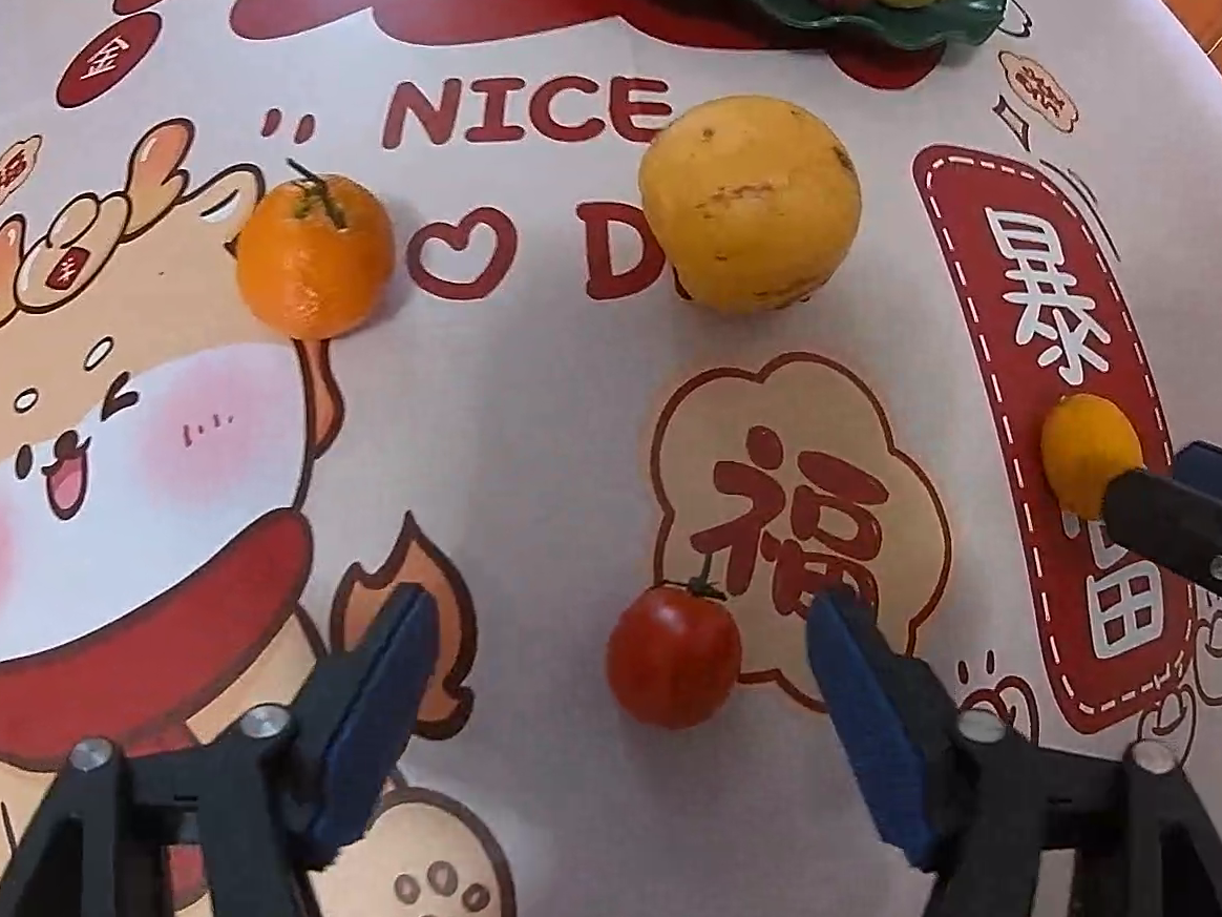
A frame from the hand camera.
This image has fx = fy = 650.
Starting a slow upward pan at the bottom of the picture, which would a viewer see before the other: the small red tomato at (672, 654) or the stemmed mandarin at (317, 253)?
The small red tomato

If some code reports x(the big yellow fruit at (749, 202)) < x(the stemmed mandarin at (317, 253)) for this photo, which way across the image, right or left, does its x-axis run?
Left

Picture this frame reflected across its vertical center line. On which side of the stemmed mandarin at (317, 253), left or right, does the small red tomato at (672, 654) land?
Left

